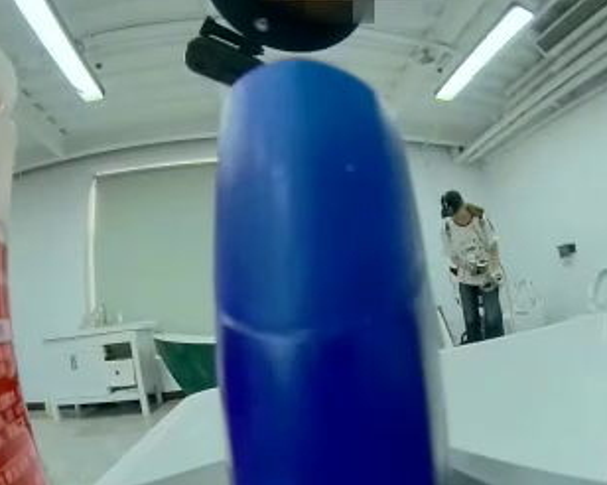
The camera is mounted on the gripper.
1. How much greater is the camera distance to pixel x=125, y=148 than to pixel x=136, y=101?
~0.63 meters.
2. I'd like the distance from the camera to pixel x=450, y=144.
~4.04 meters.
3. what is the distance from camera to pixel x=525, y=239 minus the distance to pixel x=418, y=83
~0.57 meters.
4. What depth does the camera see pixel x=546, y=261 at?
~3.04 meters.
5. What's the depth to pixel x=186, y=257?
~3.45 meters.
